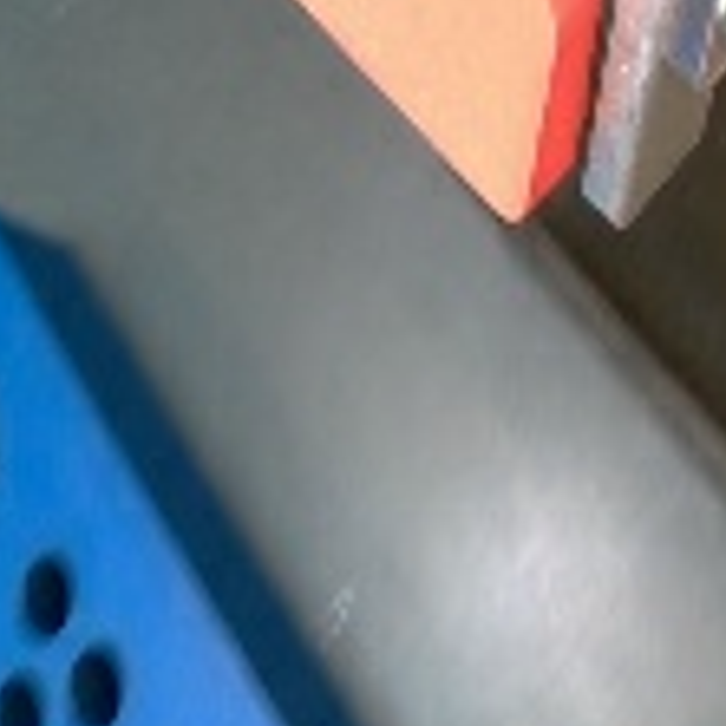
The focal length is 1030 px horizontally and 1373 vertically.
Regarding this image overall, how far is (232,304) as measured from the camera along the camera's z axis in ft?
1.170

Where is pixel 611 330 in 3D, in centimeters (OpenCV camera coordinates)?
(7.1, -0.7, 29.3)

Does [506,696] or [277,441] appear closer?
[506,696]

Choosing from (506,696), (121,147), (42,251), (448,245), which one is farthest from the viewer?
(121,147)

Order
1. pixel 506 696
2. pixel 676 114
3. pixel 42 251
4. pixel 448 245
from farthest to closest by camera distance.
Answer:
pixel 42 251 > pixel 448 245 > pixel 506 696 > pixel 676 114

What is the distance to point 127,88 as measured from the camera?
0.382 meters

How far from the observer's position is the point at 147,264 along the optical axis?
0.370 m

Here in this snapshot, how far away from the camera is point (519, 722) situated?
1.010 ft

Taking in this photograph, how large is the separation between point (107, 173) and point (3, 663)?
13.7cm

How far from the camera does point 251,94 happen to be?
0.363m

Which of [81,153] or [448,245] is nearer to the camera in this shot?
[448,245]

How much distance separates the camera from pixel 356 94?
0.348 metres

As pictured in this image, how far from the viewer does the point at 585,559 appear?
0.306 m

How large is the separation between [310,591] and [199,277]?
0.298 ft

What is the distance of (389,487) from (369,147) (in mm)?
85

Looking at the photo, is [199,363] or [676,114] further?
[199,363]

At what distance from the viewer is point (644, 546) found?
0.986 feet

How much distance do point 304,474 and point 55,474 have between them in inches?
3.03

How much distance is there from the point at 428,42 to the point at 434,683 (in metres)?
0.215

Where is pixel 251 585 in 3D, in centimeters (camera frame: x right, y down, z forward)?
(-3.4, 5.0, 32.4)

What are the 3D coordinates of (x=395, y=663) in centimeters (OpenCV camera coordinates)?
(1.0, 6.8, 32.3)

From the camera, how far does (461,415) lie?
32.4cm

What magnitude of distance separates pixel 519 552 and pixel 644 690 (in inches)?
1.79
